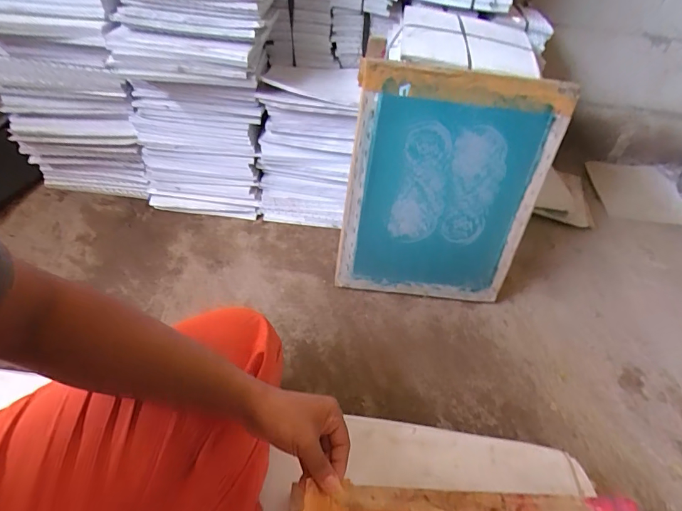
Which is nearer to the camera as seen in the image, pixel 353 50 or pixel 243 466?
pixel 243 466

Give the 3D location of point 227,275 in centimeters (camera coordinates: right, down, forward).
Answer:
(-24.9, 4.5, 87.9)

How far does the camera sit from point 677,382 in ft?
2.610

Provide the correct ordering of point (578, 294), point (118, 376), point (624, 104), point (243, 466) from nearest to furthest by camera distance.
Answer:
point (118, 376), point (243, 466), point (578, 294), point (624, 104)

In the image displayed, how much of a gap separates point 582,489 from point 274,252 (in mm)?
713

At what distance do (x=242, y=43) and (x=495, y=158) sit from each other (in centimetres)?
51.0

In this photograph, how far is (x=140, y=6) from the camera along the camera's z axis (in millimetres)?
701

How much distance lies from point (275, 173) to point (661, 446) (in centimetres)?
93.6

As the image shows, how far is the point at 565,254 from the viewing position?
101.9 cm

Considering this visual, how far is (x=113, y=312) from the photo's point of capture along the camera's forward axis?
387 mm

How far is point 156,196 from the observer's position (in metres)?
0.975

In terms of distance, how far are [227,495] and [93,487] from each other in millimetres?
142

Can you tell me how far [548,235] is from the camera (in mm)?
1043

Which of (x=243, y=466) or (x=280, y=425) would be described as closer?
(x=280, y=425)

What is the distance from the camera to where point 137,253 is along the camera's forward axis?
0.888 meters

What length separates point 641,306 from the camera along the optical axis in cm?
94.9

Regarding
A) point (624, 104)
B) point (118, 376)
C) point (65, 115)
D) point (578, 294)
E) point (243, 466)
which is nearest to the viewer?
point (118, 376)

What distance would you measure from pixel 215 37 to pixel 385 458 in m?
0.768

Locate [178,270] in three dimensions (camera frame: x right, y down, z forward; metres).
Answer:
(-0.355, 0.032, 0.871)

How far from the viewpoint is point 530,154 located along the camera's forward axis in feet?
2.348

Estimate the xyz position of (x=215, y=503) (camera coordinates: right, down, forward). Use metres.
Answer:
(-0.144, 0.286, 0.458)

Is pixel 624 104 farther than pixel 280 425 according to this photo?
Yes

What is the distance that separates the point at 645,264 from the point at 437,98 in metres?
0.788
